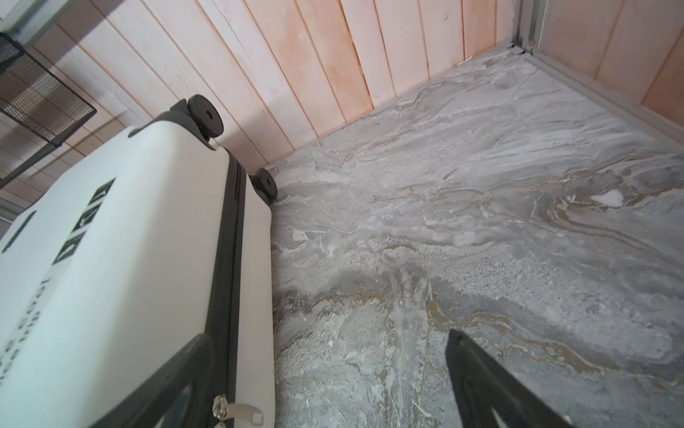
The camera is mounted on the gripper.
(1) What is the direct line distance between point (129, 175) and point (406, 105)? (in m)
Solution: 0.429 metres.
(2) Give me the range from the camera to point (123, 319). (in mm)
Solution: 151 millimetres.
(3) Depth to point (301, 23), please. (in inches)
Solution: 16.2 inches.
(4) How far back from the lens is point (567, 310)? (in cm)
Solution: 20.3 centimetres.
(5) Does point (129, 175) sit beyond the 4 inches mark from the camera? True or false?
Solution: True.
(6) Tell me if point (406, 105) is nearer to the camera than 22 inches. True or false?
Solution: True.
